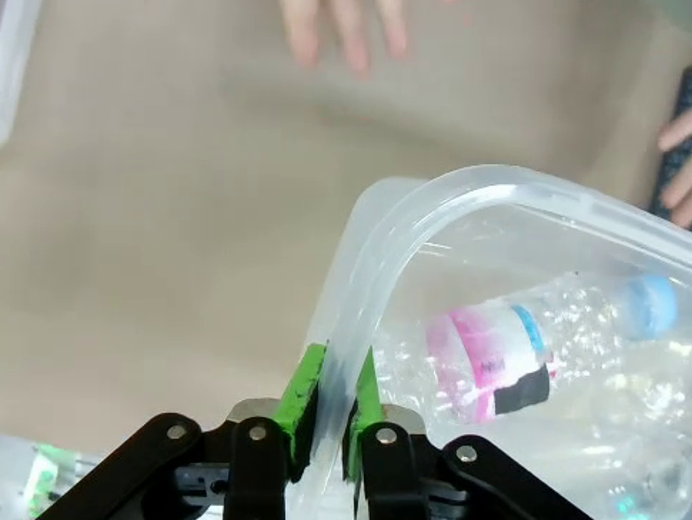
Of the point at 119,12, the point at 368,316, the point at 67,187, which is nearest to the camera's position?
the point at 368,316

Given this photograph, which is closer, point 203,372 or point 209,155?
point 209,155

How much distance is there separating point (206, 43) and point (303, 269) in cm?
20.4

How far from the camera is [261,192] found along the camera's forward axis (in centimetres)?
41.4

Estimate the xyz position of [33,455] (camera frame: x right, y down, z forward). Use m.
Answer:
(-0.411, 0.265, 0.568)

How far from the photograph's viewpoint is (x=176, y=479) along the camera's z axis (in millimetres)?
99

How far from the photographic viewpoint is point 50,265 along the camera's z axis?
39.3 cm

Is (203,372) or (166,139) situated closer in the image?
(166,139)

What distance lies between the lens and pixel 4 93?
0.329 m

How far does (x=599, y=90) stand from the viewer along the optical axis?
0.454 meters

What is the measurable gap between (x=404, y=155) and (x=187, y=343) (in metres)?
0.252

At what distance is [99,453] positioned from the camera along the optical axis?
462 mm

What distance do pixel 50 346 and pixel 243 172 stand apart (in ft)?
0.786

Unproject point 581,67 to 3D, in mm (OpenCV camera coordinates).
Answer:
(230, -182, 442)

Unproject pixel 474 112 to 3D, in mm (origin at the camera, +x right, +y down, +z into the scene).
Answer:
(114, -128, 433)

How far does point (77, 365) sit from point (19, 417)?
10.1cm

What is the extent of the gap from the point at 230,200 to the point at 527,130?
274 millimetres

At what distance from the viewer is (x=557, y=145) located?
0.462 m

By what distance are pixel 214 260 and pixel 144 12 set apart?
0.212 metres

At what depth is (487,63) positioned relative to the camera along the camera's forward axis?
0.421 metres

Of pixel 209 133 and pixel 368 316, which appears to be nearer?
pixel 368 316

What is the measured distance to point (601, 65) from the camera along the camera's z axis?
0.446m

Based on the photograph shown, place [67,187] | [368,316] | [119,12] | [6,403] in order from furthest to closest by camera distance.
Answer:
1. [6,403]
2. [67,187]
3. [119,12]
4. [368,316]
